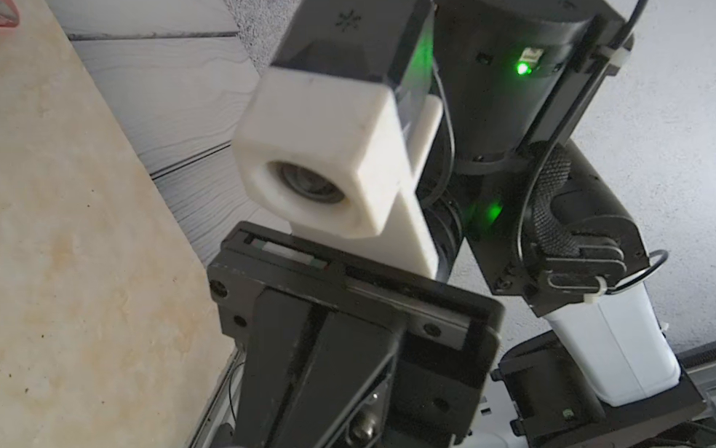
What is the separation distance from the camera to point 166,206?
70.6cm

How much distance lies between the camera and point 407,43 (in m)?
0.100

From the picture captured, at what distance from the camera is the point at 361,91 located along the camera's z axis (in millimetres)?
92

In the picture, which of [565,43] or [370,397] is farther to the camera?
[565,43]

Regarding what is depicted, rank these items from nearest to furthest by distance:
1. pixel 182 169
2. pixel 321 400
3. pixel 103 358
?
pixel 321 400 → pixel 103 358 → pixel 182 169

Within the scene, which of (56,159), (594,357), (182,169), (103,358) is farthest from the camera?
(182,169)

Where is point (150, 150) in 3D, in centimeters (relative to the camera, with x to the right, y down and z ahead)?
(-32.2, -10.6, 71.5)

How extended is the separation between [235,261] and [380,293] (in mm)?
49

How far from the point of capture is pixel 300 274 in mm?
162

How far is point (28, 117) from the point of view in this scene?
1.623ft

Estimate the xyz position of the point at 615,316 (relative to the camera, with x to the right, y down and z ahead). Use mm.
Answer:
(156, 56, 348)

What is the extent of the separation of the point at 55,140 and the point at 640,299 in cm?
57.1

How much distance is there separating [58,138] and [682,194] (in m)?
0.764

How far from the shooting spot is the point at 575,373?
0.423 meters

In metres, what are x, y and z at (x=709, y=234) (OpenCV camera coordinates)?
(0.420, 0.016, 0.716)

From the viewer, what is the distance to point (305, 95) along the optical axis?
9.4 cm

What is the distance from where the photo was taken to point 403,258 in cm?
15.6

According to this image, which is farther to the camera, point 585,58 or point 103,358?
point 103,358

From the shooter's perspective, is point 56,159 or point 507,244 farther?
point 56,159

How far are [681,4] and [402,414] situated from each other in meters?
0.638

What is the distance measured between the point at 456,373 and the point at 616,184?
2.018 ft

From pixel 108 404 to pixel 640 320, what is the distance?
1.461 ft

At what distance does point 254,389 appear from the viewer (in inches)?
5.44
